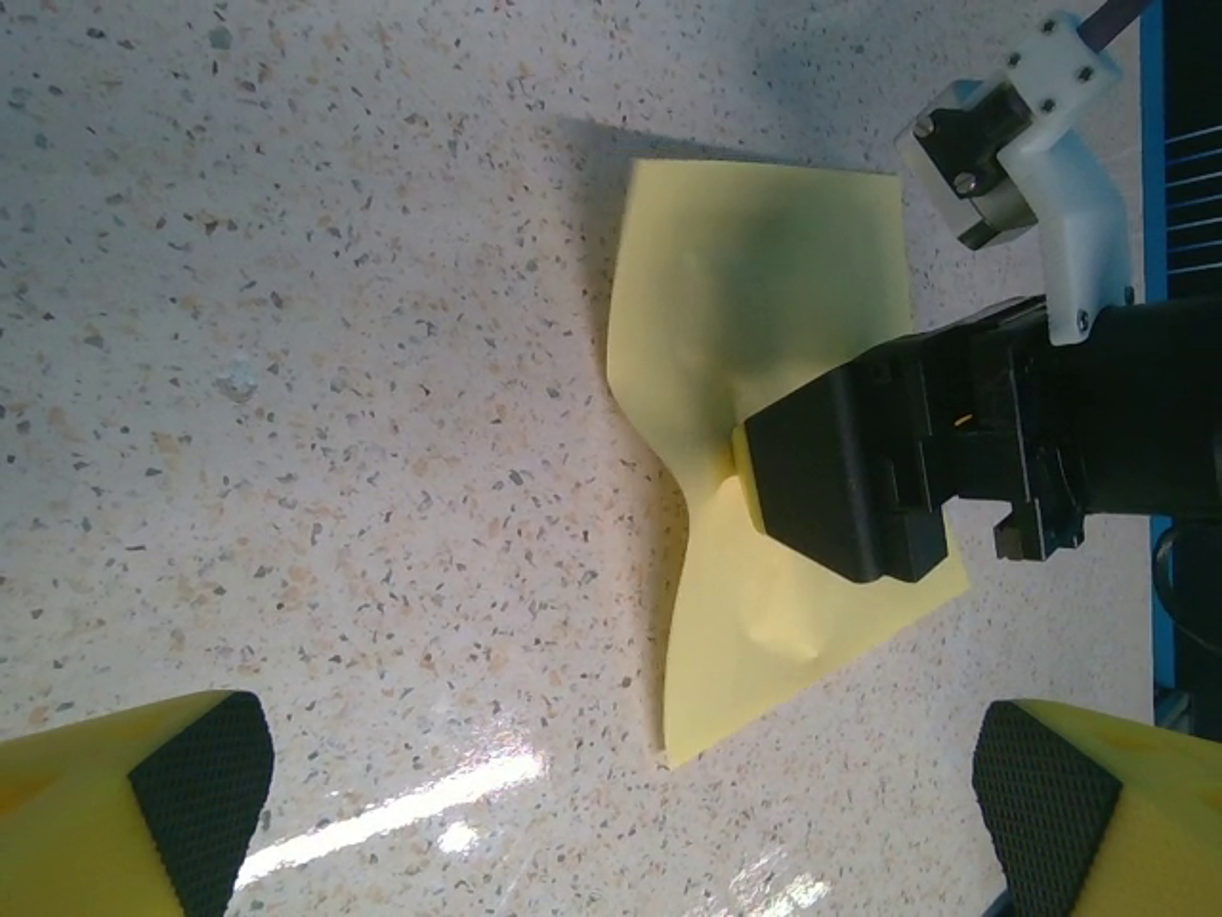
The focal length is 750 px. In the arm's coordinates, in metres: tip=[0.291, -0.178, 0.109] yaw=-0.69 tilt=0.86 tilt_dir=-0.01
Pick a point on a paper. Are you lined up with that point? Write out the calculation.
Paper: at (760, 276)
Spot straight below the gripper: (328, 617)
Gap right in the image ≈ 0.151 m
Gap up in the image ≈ 0.104 m
Image right, in the arm's axes = (cos(yaw), sin(yaw)) = (cos(-0.69), sin(-0.69)) = (0.771, -0.637)
Image up, in the arm's axes = (-sin(yaw), cos(yaw)) = (0.637, 0.771)
Move = gap right * image right + gap up * image up = 0.151 * (0.771, -0.637) + 0.104 * (0.637, 0.771) = (0.183, -0.016) m
Goal = tip + move = (0.291, -0.178) + (0.183, -0.016) = (0.474, -0.194) m
Distance to move = sqrt(0.183^2 + (-0.016)^2) = 0.184 m
Lined up (within 0.02 m)? 0.184 >= 0.02, so no
